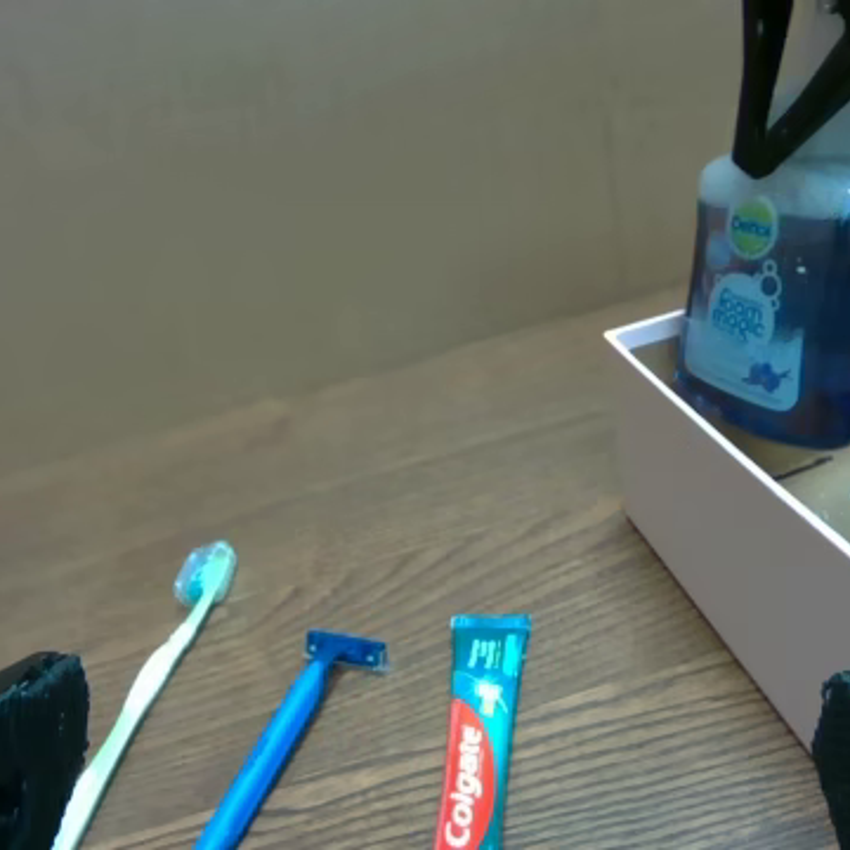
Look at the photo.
Input: Of the teal toothpaste tube @ x=489, y=638 or the bottle @ x=801, y=227, which would a right-moving sweep hit last?
Output: the bottle
Input: Which way should the wrist camera pan, left or right, to push the toothbrush @ x=201, y=582 out of the image soonest?
Output: right
Input: If the arms must not cross, with one working from the image's left and the other from its right, which object goes to the left arm, the teal toothpaste tube @ x=489, y=638 or the bottle @ x=801, y=227?
Output: the teal toothpaste tube
Input: If you pan a magnifier downward starting at the photo's top edge, which of the toothbrush @ x=201, y=582 or the bottle @ x=801, y=227 does it pass over first?
Output: the bottle
Input: Moving the toothbrush @ x=201, y=582 and the bottle @ x=801, y=227 only sideways so that one eclipses the other as seen from the camera, which gets eclipsed, the toothbrush @ x=201, y=582 or the bottle @ x=801, y=227?
Output: the toothbrush
